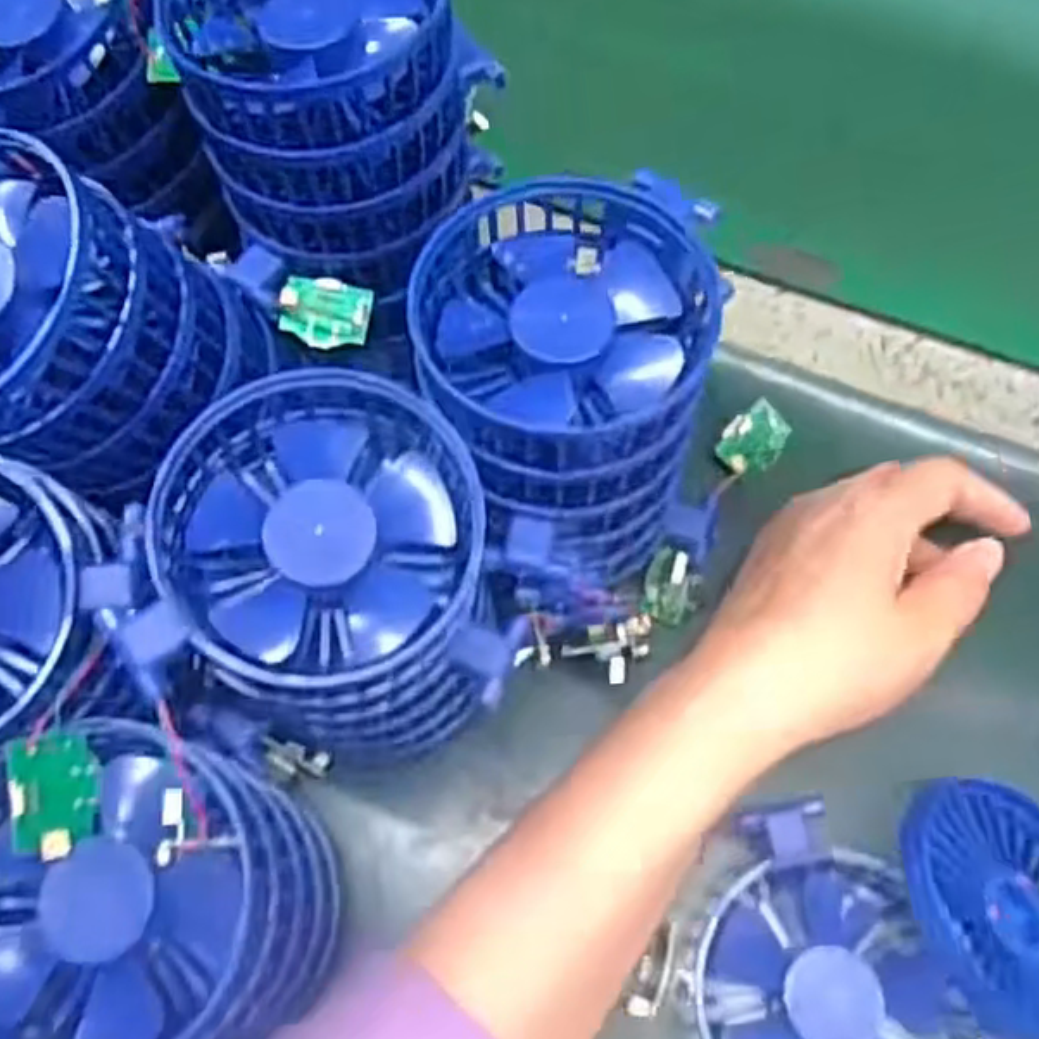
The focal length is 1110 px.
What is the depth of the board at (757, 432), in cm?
45.3
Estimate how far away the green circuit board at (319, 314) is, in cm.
38.9
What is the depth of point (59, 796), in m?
0.294
